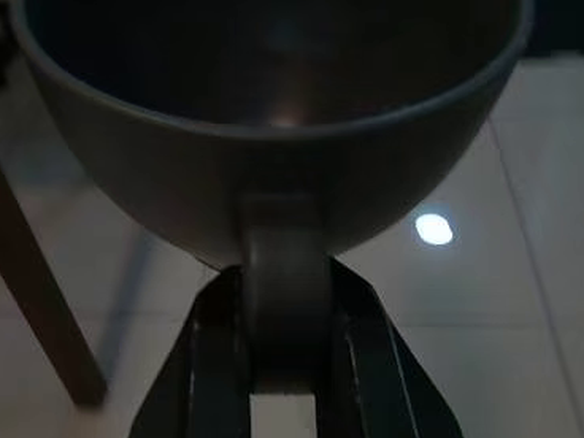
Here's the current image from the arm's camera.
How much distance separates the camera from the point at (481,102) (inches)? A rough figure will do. That's 4in.
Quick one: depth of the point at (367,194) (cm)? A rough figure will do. Roughly 10cm.
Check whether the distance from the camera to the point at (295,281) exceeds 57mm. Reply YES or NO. YES
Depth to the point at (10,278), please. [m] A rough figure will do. Roughly 0.75m.
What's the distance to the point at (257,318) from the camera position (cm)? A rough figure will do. 9cm or so.
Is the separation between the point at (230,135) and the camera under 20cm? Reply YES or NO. YES
